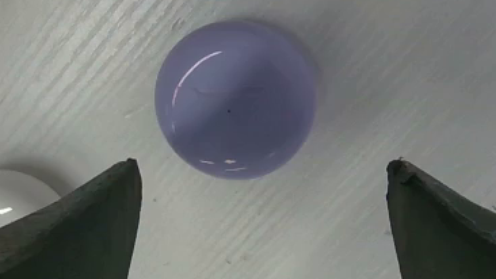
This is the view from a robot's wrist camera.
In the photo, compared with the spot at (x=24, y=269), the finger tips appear higher.
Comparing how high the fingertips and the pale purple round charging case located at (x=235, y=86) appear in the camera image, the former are lower.
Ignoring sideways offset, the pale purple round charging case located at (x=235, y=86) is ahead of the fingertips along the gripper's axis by 2.0 centimeters.
